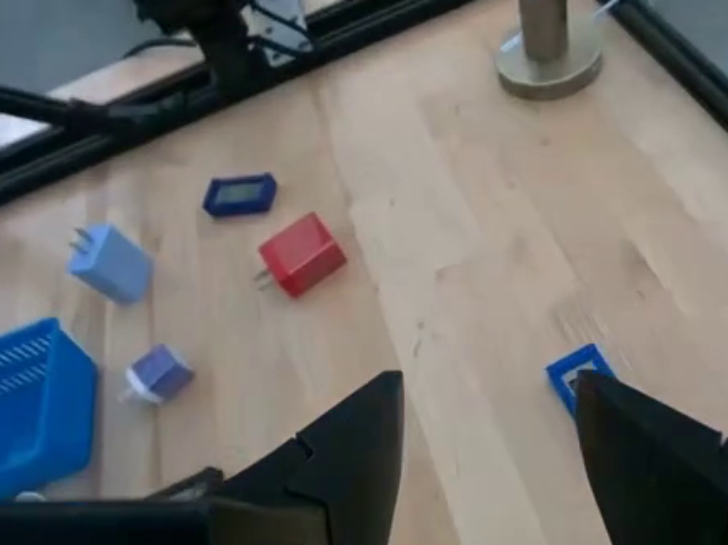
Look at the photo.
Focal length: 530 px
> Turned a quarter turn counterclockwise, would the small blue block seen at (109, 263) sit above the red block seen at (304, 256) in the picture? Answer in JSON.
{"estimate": "no"}
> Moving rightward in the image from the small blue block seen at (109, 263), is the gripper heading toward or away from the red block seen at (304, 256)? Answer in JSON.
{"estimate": "toward"}
